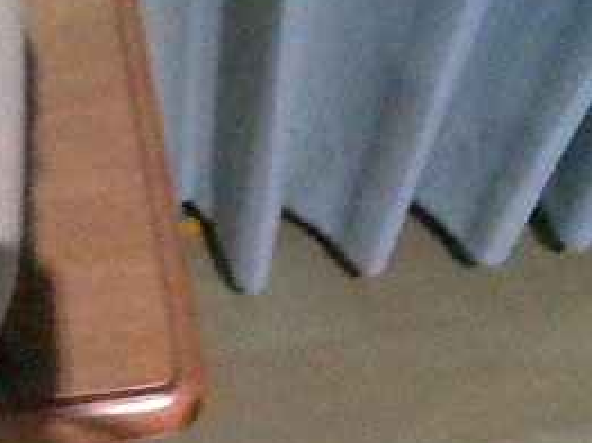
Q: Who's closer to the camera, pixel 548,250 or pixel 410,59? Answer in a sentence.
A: Pixel 410,59 is closest.
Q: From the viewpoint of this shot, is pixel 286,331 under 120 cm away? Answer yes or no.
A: Yes.
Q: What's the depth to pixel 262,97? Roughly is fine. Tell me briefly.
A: Looks like 71 cm.
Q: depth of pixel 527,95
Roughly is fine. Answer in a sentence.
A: The camera is 81 cm from pixel 527,95.
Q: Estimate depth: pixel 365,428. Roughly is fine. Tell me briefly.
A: 82 cm or so.
